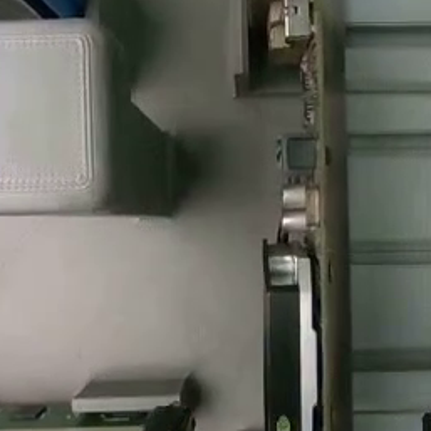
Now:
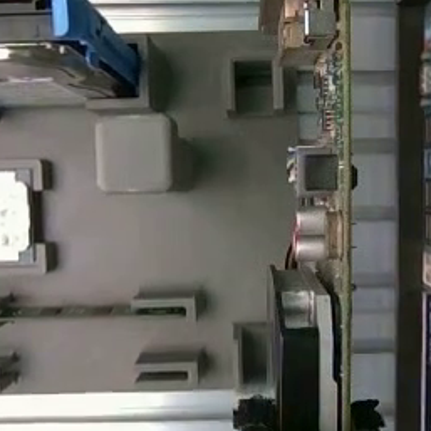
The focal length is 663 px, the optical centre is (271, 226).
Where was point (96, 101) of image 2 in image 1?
hidden
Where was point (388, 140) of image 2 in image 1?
out of view
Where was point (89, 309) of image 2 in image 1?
[7, 410]
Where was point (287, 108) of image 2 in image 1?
[330, 83]
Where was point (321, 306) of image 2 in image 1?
moved
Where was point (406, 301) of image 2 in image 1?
out of view
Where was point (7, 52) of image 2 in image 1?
out of view
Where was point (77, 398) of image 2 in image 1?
out of view
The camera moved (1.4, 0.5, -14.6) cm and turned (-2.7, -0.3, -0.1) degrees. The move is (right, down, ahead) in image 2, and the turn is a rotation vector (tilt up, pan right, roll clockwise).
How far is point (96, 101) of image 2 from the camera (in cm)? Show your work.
In image 1: hidden, so can't triangulate
Depth ~ 34.4 cm
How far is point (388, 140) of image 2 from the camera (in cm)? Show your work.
In image 1: out of view, so can't triangulate
Depth ~ 38.7 cm
